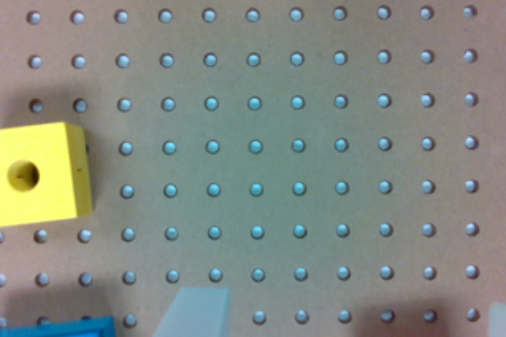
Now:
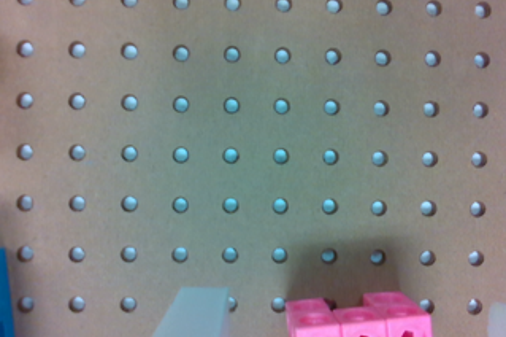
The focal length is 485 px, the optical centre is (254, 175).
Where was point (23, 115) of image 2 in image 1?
[125, 204]
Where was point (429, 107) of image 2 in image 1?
[469, 183]
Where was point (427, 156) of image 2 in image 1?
[470, 226]
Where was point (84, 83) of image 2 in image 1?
[176, 175]
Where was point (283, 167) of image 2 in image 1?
[345, 240]
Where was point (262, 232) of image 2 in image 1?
[329, 297]
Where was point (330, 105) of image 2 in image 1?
[384, 185]
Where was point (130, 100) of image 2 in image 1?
[214, 187]
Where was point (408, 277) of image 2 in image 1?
[457, 332]
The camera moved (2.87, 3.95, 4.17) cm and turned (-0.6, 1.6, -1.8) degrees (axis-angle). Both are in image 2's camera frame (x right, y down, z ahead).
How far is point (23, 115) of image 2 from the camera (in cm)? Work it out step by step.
In image 1: (125, 204)
Lens distortion: small
Corrected for the turn = (125, 204) rotated by (0.6, -1.6, 1.8) degrees = (110, 195)
Shift in x = 110 − 23 = 87 px
Pixels from centre = 110 − 254 = -144 px
Depth = (focal length × move right − pixels from centre × move ahead) / shift = (485 × 2.87 − (-144) × 4.17) / 87 = (1391.95 − (-600.48)) / 87 = 1992.43 / 87 = 22.9 cm
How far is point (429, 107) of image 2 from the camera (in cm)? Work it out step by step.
In image 1: (469, 183)
Lens distortion: small
Corrected for the turn = (469, 183) rotated by (0.6, -1.6, 1.8) degrees = (453, 184)
Shift in y = 184 − 107 = 77 px
Pixels from centre = 184 − 175 = 9 px
Depth = (focal length × move down − pixels from centre × move ahead) / shift = (485 × 3.95 − 9 × 4.17) / 77 = (1915.75 − 37.53) / 77 = 1878.22 / 77 = 24.4 cm
